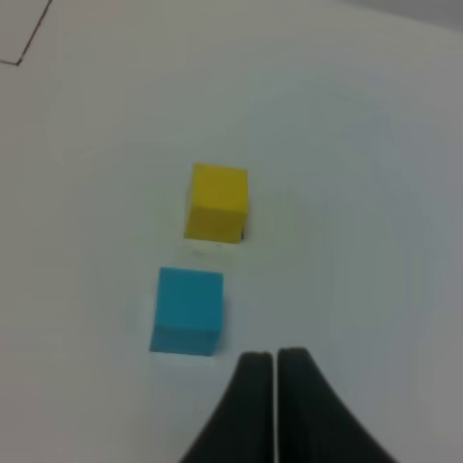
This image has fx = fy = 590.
**Question:** With the gripper opened to 20 mm, will the yellow cube at pixel (x=219, y=190) fit between the fingers? Yes or no?
**Answer:** no

